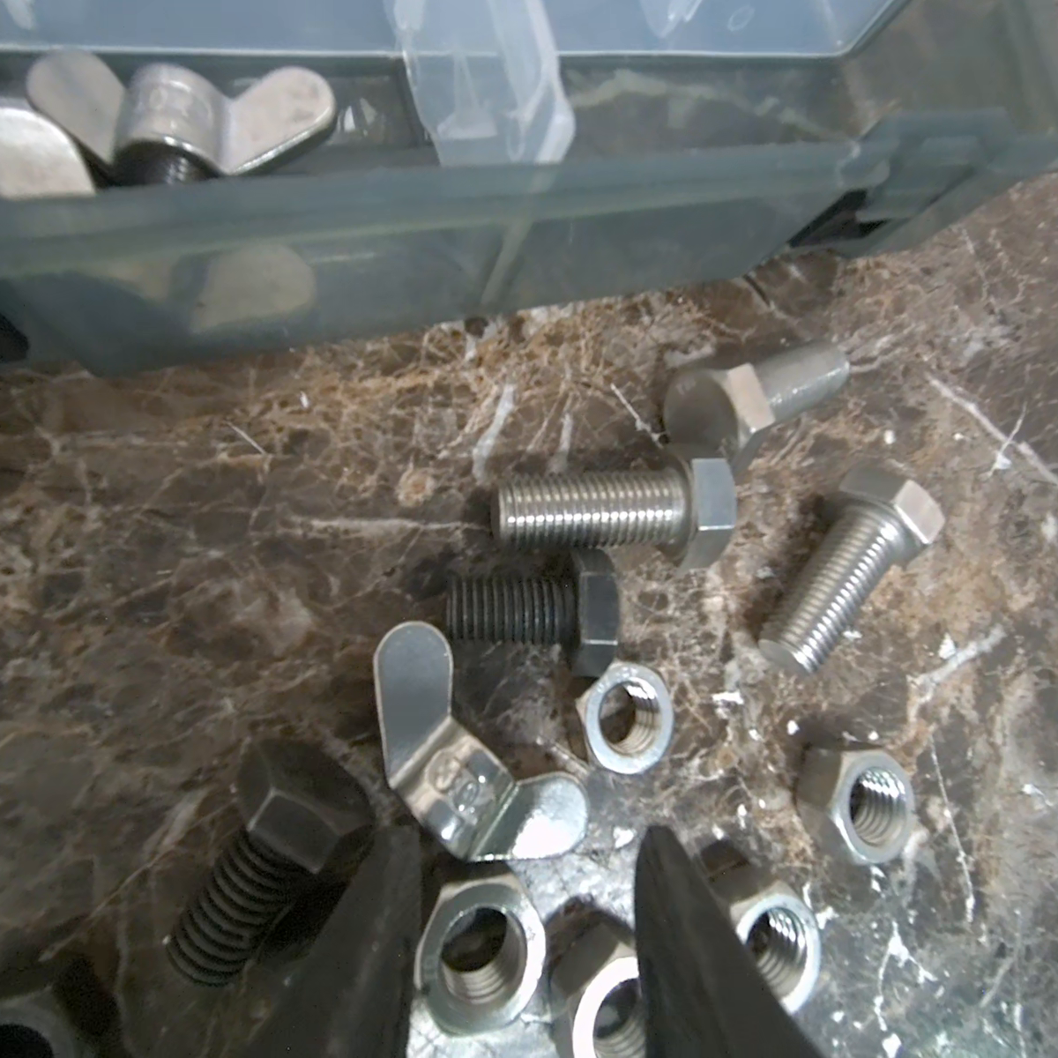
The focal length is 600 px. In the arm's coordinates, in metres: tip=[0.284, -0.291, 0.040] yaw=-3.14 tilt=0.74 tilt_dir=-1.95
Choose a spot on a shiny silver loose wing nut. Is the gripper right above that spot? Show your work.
Shiny silver loose wing nut: at (465, 750)
Where the gripper would land: (495, 833)
Gap right in the image ≈ -0.007 m
Gap up in the image ≈ 0.014 m
Image right, in the arm's axes = (cos(yaw), sin(yaw)) = (cos(-3.14), sin(-3.14)) = (-1.000, -0.002)
Image up, in the arm's axes = (-sin(yaw), cos(yaw)) = (0.002, -1.000)
Move = gap right · image right + gap up · image up = -0.007 · (-1.000, -0.002) + 0.014 · (0.002, -1.000) = (0.007, -0.014) m
Goal = tip + move = (0.284, -0.291) + (0.007, -0.014) = (0.291, -0.305) m
Distance to move = √(0.007² + (-0.014)²) = 0.016 m
Lined up (within 0.02 m)? 0.016 < 0.02, so yes
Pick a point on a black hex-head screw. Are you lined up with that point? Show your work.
Black hex-head screw: at (273, 871)
Where the gripper would land: (495, 833)
Gap right in the image ≈ -0.039 m
Gap up in the image ≈ -0.002 m
Image right, in the arm's axes = (cos(yaw), sin(yaw)) = (cos(-3.14), sin(-3.14)) = (-1.000, -0.002)
Image up, in the arm's axes = (-sin(yaw), cos(yaw)) = (0.002, -1.000)
Move = gap right · image right + gap up · image up = -0.039 · (-1.000, -0.002) + (-0.002) · (0.002, -1.000) = (0.039, 0.002) m
Goal = tip + move = (0.284, -0.291) + (0.039, 0.002) = (0.323, -0.289) m
Distance to move = √(0.039² + 0.002²) = 0.039 m
Lined up (within 0.02 m)? 0.039 ≥ 0.02, so no
